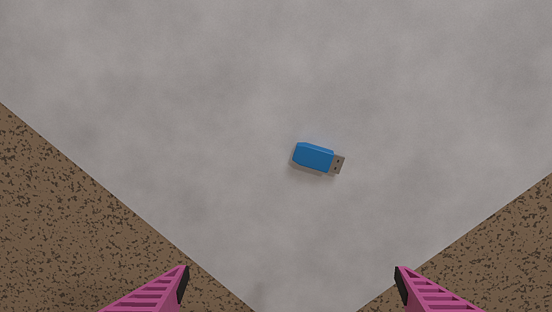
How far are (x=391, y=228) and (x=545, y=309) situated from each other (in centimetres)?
15.9

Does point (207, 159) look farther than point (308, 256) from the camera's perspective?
No

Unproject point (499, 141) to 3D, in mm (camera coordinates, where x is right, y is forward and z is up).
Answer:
(165, 296, 11)

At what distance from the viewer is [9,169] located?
328 millimetres

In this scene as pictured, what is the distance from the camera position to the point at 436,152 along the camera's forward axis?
302 millimetres

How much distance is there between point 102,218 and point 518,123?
0.335m

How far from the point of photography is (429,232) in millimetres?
326

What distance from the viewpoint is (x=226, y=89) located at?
0.294 meters

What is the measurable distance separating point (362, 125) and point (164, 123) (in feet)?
0.491

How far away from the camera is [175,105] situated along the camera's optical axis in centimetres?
30.1

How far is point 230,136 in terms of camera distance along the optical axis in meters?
0.307

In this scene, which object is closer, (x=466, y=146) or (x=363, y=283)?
(x=466, y=146)

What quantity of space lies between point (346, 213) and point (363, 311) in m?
0.100

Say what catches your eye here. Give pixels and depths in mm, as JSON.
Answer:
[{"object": "plug", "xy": [317, 158], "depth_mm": 299}]

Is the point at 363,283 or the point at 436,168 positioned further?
the point at 363,283

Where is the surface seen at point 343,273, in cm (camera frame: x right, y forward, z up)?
(5.8, 34.4, -10.1)

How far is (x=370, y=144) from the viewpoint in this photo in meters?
0.303

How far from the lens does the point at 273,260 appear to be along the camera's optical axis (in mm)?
344
